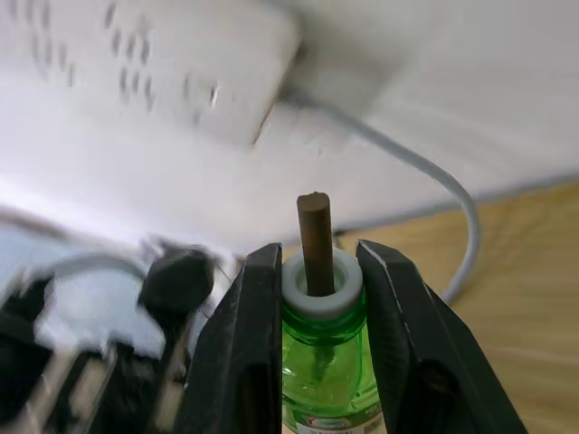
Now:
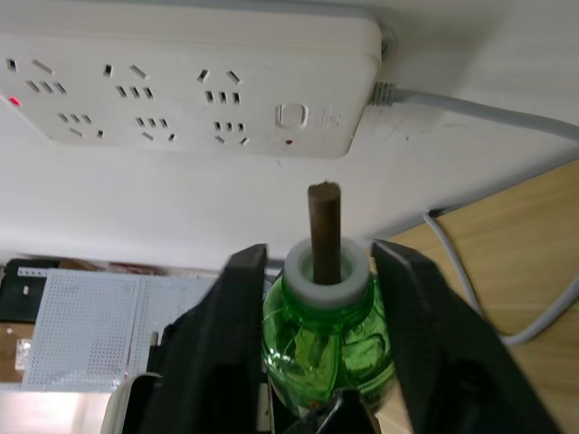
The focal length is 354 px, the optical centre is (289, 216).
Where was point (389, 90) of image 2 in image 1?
[303, 95]
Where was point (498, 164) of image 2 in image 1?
[394, 197]
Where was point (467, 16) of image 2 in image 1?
[379, 47]
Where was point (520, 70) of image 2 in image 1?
[418, 113]
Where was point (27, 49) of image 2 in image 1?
out of view
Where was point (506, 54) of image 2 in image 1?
[408, 94]
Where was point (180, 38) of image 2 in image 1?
out of view
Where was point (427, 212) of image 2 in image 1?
hidden
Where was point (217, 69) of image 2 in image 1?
[130, 15]
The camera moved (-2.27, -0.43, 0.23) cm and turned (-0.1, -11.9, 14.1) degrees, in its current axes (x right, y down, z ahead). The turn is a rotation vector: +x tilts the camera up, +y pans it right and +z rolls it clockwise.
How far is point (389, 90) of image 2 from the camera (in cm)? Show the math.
Match in image 1: (303, 95)
Lens distortion: small
Without the rotation = (303, 95) rotated by (0.1, 11.9, -14.1) degrees = (346, 83)
Shift in x = 346 - 389 = -43 px
Pixels from centre = 346 - 289 = 57 px
Depth = (focal length · move right - pixels from centre · move ahead) / shift = (354 · (-2.27) - 57 · 0.23) / (-43) = (-803.58 - 13.11) / (-43) = -816.69 / (-43) = 19.0 cm
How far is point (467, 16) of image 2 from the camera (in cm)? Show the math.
Match in image 1: (379, 47)
Lens distortion: small
Without the rotation = (379, 47) rotated by (0.1, 11.9, -14.1) degrees = (413, 8)
Shift in x = 413 - 467 = -54 px
Pixels from centre = 413 - 289 = 124 px
Depth = (focal length · move right - pixels from centre · move ahead) / shift = (354 · (-2.27) - 124 · 0.23) / (-54) = (-803.58 - 28.52) / (-54) = -832.1 / (-54) = 15.4 cm
